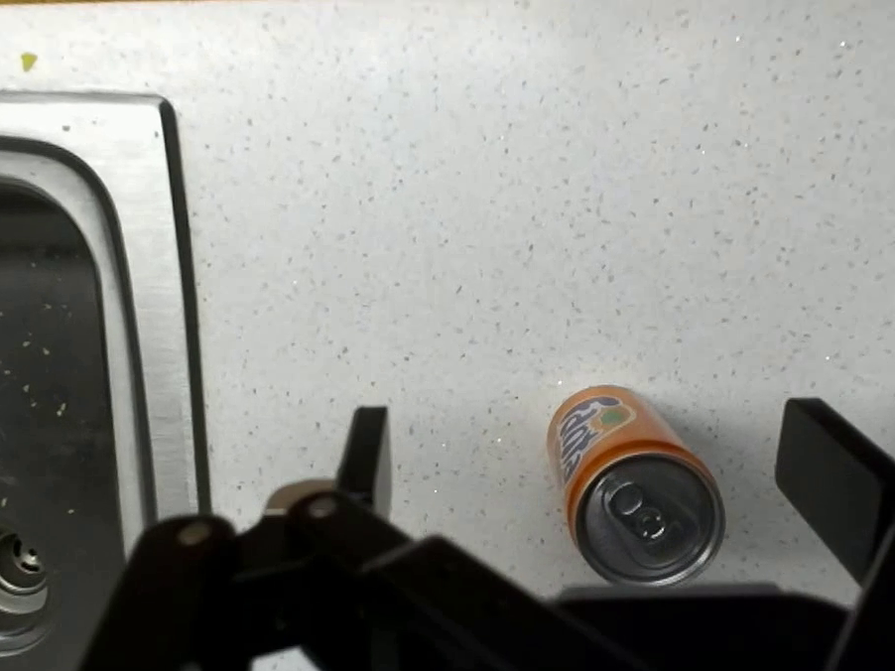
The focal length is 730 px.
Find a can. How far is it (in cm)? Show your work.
Pixel: (643, 494)
Edge pixels: (566, 508), (700, 461)
Span in the image = √((700 − 566)² + (508 − 461)²) = 142 px
Physical span ≈ 5.1 cm
Depth = focal length × physical span ÷ span in the image = 730 × 5.1 ÷ 142 = 26.2 cm
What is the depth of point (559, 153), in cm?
34.3
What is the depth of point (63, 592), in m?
0.552
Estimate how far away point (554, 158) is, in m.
0.343
